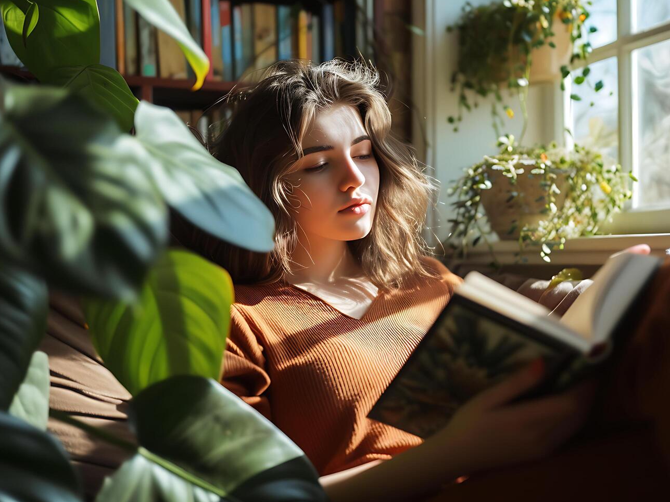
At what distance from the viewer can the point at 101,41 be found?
80.5 inches

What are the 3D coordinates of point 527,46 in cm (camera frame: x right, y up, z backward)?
(52, 55, -190)

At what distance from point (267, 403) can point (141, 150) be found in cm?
79

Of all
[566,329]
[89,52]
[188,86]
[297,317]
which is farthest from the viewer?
[188,86]

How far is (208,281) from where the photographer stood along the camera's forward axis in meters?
0.60

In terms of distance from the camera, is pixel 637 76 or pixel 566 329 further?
pixel 637 76

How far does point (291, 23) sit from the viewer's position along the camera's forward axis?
225cm

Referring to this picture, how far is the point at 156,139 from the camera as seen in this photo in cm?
54

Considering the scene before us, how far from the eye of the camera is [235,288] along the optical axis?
1340 mm

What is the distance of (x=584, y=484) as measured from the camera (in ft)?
2.24

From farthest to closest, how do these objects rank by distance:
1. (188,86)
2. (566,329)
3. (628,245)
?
(188,86) → (628,245) → (566,329)

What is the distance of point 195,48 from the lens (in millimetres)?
573

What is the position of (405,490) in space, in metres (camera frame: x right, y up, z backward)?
(0.08, -0.27, -0.81)

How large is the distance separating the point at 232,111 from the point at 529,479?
1107mm

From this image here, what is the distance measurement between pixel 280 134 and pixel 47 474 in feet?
3.17

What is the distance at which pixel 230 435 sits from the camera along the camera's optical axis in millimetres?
585

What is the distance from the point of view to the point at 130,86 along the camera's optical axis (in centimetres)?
209

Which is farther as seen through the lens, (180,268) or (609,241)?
(609,241)

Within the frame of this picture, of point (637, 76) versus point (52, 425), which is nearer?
point (52, 425)

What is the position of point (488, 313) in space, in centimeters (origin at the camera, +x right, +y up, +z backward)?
(13, -5, -60)

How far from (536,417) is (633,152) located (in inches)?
56.0

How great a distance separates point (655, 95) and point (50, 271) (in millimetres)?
1802

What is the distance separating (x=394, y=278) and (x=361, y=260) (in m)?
0.08
